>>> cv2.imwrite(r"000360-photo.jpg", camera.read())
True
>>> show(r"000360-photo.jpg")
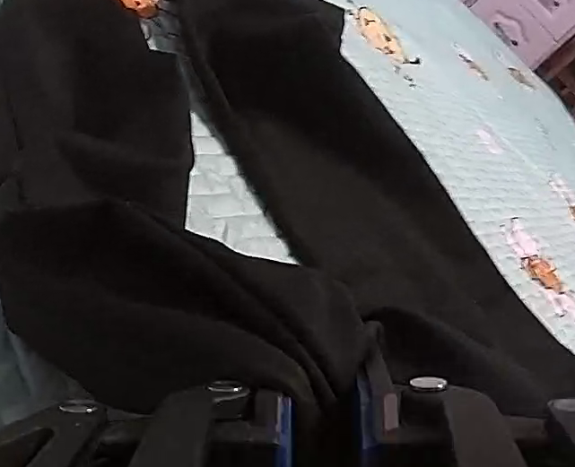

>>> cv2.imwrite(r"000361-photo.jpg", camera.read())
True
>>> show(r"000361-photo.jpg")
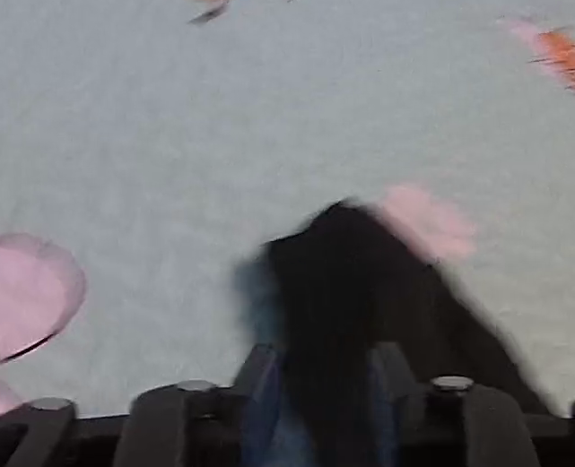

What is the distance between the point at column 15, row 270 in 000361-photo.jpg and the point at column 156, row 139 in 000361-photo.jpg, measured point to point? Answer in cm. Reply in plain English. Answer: Straight-line distance, the point at column 15, row 270 in 000361-photo.jpg to the point at column 156, row 139 in 000361-photo.jpg: 10.7 centimeters.
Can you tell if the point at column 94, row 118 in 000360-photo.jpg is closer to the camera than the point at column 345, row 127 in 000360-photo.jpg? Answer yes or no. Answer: yes
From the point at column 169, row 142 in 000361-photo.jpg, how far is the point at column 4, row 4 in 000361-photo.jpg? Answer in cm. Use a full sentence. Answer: The distance from the point at column 169, row 142 in 000361-photo.jpg to the point at column 4, row 4 in 000361-photo.jpg is 13.7 centimeters.
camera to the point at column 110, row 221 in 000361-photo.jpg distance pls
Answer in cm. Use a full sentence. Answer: Seen from the camera, the point at column 110, row 221 in 000361-photo.jpg lies at a depth of 28.0 centimeters.
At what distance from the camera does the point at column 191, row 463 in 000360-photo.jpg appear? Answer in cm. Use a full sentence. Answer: In camera coordinates, the point at column 191, row 463 in 000360-photo.jpg has a depth of 8.0 centimeters.
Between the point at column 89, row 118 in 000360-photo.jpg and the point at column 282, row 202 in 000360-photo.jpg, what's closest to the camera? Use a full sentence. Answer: Checking the point at column 89, row 118 in 000360-photo.jpg against the point at column 282, row 202 in 000360-photo.jpg, the one with less depth is the point at column 89, row 118 in 000360-photo.jpg.
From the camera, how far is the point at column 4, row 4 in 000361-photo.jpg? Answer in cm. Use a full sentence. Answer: Relative to the camera, the point at column 4, row 4 in 000361-photo.jpg sits at a depth of 34.5 centimeters.
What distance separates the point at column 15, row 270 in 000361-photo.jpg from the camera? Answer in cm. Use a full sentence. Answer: The image puts the point at column 15, row 270 in 000361-photo.jpg at a depth of 24.6 centimeters.
